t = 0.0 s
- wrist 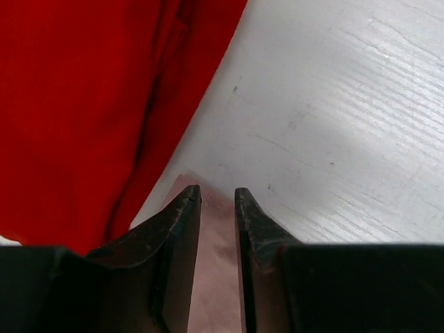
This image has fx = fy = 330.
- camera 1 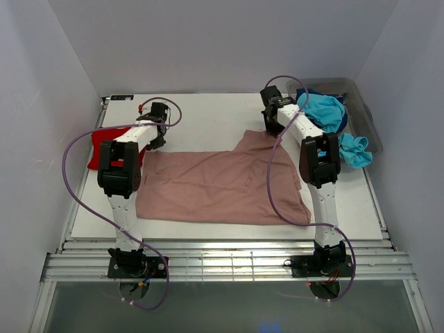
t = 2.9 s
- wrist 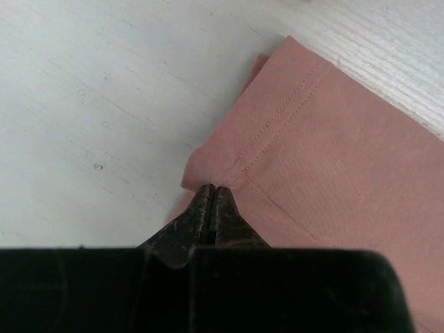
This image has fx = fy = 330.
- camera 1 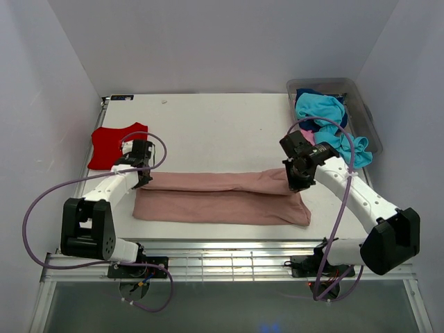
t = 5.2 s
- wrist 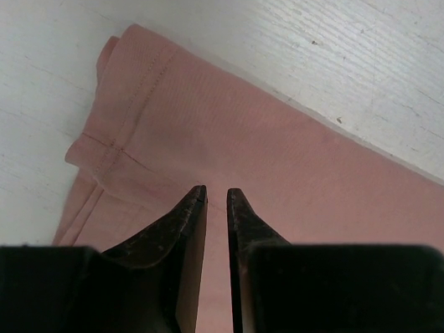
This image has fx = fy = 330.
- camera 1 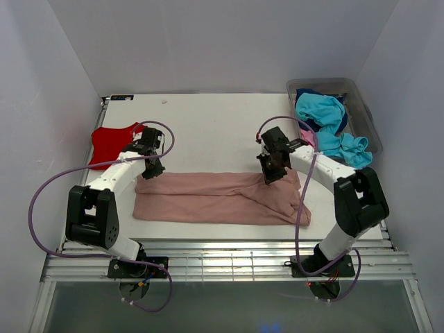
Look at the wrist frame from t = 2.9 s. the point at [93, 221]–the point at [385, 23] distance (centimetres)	21
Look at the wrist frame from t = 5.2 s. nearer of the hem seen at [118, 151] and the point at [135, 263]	point at [135, 263]
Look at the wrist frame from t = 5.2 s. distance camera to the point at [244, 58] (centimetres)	18
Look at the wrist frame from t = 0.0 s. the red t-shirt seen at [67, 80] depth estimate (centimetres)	15
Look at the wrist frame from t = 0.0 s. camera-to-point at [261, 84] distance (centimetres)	15
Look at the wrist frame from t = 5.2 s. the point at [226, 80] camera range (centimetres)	18
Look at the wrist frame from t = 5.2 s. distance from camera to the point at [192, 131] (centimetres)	19
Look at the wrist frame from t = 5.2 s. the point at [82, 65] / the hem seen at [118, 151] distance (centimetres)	5
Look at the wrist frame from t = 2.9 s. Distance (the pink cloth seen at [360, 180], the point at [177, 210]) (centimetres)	11
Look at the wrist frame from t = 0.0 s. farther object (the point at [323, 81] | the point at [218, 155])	point at [218, 155]
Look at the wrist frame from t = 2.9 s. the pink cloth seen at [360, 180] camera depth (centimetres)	18
